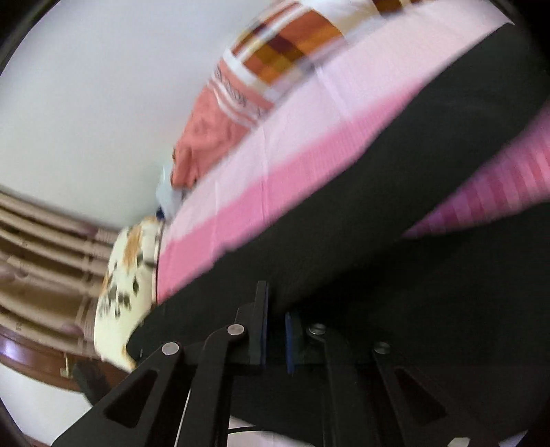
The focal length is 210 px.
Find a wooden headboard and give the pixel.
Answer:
[41, 241]

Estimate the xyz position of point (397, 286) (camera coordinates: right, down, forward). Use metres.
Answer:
(0.091, 0.039, 0.132)

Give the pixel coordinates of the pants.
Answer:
(361,220)

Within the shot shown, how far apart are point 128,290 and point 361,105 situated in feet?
2.71

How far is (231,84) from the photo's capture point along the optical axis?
0.32 m

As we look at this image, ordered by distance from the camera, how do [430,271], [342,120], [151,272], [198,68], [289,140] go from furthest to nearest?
[151,272] > [198,68] > [289,140] > [342,120] > [430,271]

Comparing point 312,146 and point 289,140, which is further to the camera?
point 289,140

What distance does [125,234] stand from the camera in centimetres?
73.5

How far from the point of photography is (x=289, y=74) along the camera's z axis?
294 millimetres

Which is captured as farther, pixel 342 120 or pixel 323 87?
pixel 323 87

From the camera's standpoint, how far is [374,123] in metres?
0.20

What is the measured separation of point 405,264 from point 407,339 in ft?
0.19

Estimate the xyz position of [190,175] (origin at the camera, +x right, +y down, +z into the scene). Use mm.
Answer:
(-222, -156, 525)

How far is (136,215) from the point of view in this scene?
86.9 centimetres

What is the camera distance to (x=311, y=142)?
27.1 centimetres

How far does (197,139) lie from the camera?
16.99 inches

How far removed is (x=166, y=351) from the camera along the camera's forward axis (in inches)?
2.47

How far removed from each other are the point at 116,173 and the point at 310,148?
737 mm

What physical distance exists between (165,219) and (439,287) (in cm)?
74.7
